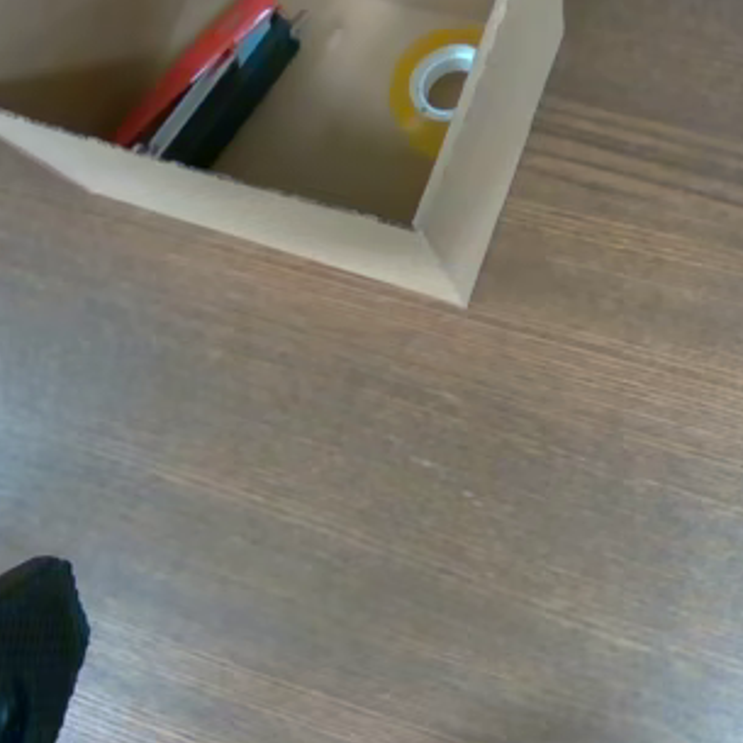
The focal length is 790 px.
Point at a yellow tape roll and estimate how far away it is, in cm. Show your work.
Pixel: (437, 57)
Edge pixels: (407, 137), (447, 30)
Size in pixels = sqrt((447 - 407)**2 + (137 - 30)**2) = 114 px
Physical size ~ 5.3 cm
Distance = focal length * physical size / size in pixels = 790 * 5.3 / 114 = 36.7 cm
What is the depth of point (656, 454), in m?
0.313
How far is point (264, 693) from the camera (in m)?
0.316
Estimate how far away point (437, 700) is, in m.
0.305
